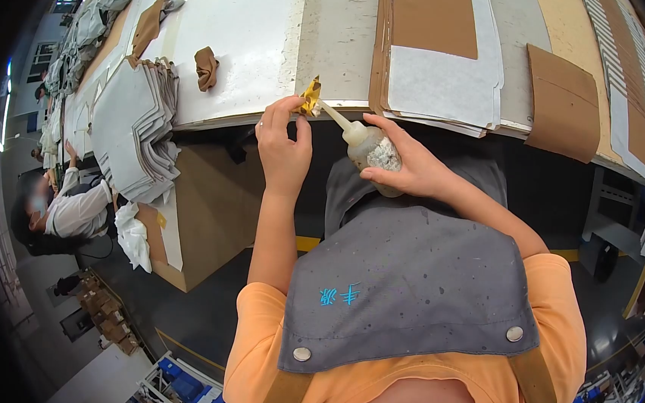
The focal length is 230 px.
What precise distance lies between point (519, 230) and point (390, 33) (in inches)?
13.82

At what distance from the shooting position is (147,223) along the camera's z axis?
604 millimetres

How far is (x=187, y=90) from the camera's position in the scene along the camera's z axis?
16.91 inches

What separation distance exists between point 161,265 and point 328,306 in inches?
27.98

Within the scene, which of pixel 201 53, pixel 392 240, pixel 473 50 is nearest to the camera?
pixel 392 240

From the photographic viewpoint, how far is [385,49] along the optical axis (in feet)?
0.957

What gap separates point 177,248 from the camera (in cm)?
57.4

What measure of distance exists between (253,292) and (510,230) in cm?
35.2

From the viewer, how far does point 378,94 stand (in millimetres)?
312

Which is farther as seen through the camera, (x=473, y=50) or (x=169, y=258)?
(x=169, y=258)

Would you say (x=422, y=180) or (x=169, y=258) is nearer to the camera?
(x=422, y=180)

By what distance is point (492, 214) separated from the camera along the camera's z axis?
246 millimetres

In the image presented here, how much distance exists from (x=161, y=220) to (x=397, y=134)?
65.9cm

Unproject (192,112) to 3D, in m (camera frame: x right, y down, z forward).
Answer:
(-0.290, -0.195, 0.432)

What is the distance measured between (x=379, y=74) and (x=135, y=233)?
79.9cm

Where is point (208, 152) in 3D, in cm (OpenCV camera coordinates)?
(-41.5, -17.9, 76.5)

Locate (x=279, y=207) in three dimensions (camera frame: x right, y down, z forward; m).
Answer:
(-0.057, 0.008, 0.302)

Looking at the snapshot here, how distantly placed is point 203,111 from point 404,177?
0.419 meters

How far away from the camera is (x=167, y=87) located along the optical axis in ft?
1.283

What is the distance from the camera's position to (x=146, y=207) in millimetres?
588

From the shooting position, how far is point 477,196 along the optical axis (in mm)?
252

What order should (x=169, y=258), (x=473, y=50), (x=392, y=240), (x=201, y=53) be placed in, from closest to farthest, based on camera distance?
(x=392, y=240), (x=473, y=50), (x=201, y=53), (x=169, y=258)
